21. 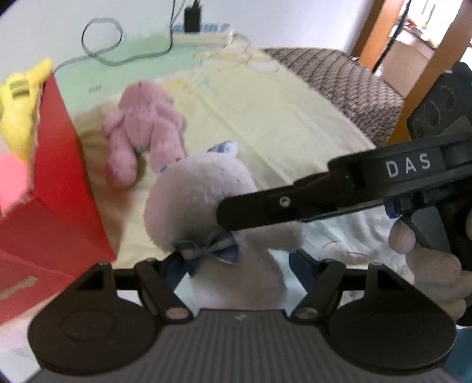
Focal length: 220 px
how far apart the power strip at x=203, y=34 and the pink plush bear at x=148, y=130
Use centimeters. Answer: Around 35 cm.
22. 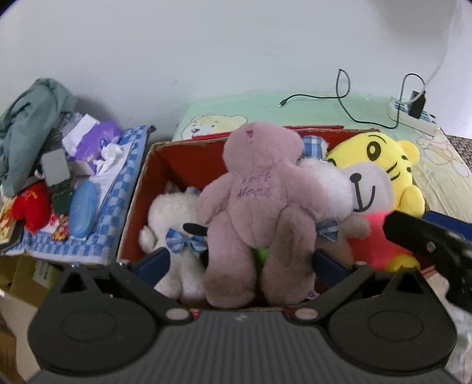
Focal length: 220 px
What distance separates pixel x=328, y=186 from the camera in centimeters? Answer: Around 17 cm.
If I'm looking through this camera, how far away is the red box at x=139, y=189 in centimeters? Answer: Around 20 cm.
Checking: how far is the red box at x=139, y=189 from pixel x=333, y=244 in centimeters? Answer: Around 19 cm.
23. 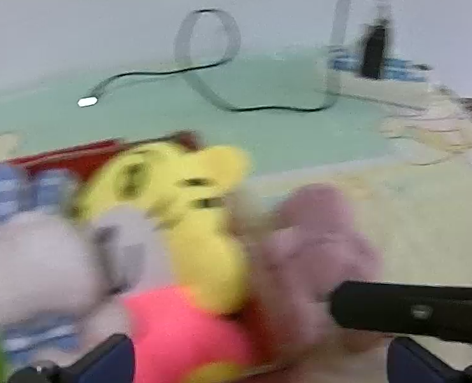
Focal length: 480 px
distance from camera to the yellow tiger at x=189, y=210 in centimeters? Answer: Around 25 cm.
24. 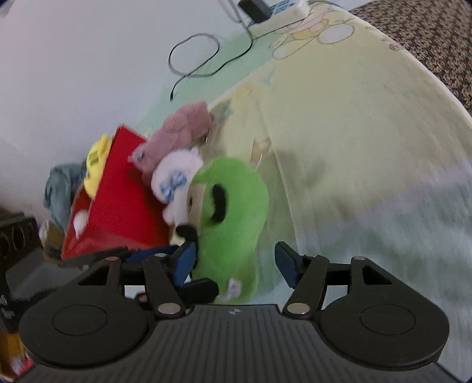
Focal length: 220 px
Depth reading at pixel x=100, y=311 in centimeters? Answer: Around 5 cm.
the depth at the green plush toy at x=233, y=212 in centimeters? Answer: Around 13 cm.
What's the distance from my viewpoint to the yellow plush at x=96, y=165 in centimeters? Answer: Around 28 cm.
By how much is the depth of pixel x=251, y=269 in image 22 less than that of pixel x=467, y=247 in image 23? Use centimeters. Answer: 27 cm.
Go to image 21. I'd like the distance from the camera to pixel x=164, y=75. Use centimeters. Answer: Around 34 cm.
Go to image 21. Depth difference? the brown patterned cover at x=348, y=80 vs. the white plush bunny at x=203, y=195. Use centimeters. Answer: Around 59 cm.
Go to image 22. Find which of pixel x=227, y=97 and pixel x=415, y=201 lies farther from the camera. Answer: Pixel x=227, y=97.
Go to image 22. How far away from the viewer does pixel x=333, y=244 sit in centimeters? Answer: Around 18 cm.
